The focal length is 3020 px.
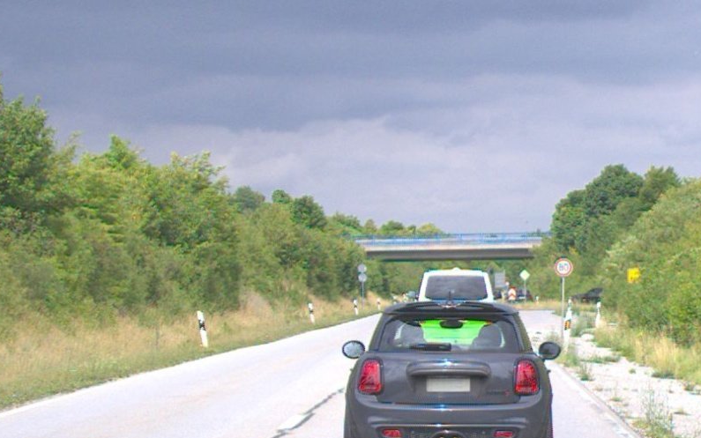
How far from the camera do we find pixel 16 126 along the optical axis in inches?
2916

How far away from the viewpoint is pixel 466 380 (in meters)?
23.8

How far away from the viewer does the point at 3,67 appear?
75.8 m

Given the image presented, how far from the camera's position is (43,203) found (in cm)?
7958

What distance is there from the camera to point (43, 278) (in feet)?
233
